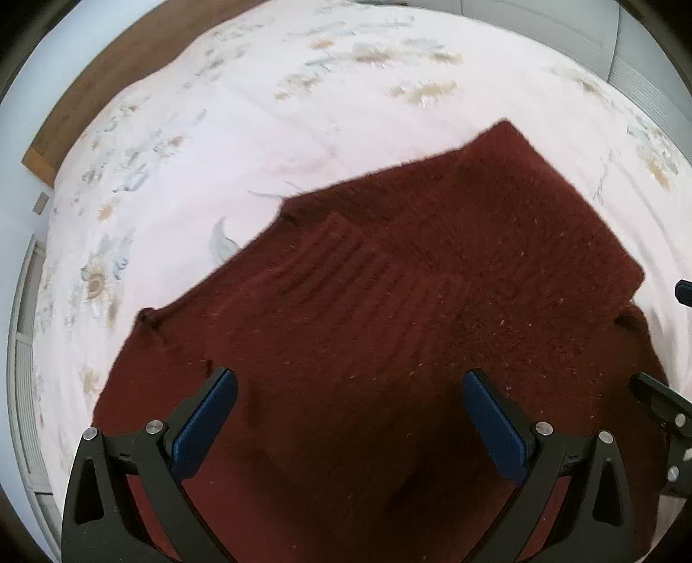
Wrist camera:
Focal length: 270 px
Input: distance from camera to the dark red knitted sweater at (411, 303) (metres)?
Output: 0.139 m
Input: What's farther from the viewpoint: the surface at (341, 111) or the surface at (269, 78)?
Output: The surface at (269, 78)
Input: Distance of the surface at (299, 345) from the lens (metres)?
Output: 0.141 m
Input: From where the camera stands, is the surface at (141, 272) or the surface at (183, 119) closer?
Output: The surface at (141, 272)
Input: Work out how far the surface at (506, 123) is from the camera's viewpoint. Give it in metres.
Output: 0.139 m
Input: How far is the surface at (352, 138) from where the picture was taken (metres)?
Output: 0.211 m
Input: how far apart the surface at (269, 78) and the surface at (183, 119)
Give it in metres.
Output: 0.210 m
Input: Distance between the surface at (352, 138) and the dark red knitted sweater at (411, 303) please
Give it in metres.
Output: 0.163 m
